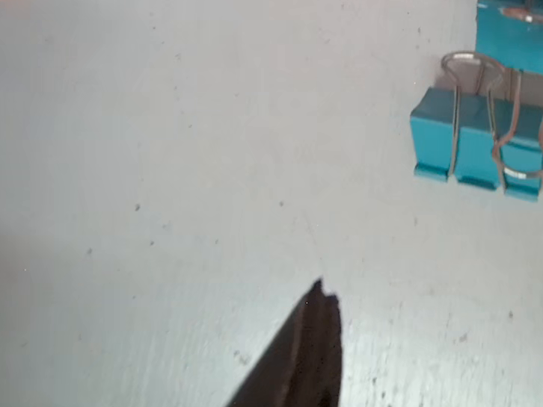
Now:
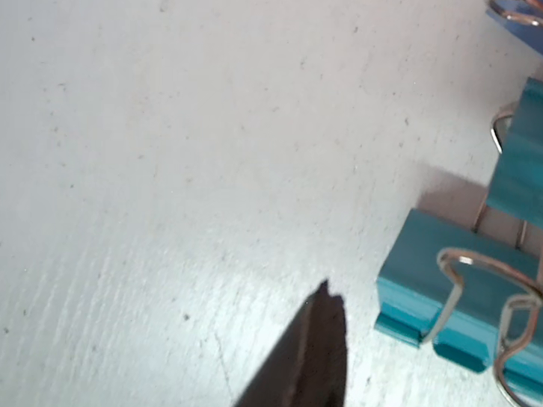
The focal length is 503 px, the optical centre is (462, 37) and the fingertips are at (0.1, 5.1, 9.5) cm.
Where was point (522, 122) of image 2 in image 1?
out of view
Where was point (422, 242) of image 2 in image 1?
[439, 102]
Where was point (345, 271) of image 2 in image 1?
[389, 145]
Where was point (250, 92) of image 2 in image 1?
[309, 33]
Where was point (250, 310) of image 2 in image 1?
[326, 188]
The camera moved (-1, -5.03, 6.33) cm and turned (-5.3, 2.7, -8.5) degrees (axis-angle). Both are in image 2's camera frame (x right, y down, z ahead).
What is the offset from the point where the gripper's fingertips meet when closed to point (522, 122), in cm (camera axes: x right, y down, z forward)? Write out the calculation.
Match in image 1: out of view, so can't triangulate
Estimated depth ≈ 12.3 cm
Right of the camera ≈ 1.5 cm
Down from the camera ≈ 1.9 cm
Offset = (right, down, depth) - fingertips = (1.5, 1.9, 12.3) - (0.1, 5.1, 9.5) = (1.4, -3.2, 2.8) cm
If I closed now, would that point be between the fingertips? no
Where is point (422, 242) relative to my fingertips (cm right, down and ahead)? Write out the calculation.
Match in image 1: (439, 102)
Lens distortion: small
With the camera's turn undone = (439, 102) rotated by (5.3, -2.7, 8.5) degrees = (410, 50)
Shift in y = 50 - 242 = -192 px
Pixels from centre = 50 - 37 = 13 px
Depth = (focal length * move down - pixels from centre * move ahead) / shift = (503 * (-5.03) - 13 * 6.33) / (-192) = (-2530.09 - 82.29) / (-192) = -2612.38 / (-192) = 13.6 cm
Right of the camera ≈ -1.1 cm
Down from the camera ≈ 5.2 cm
Offset = (right, down, depth) - fingertips = (-1.1, 5.2, 13.6) - (0.1, 5.1, 9.5) = (-1.2, 0.1, 4.1) cm
If I closed now, would that point be between the fingertips? no
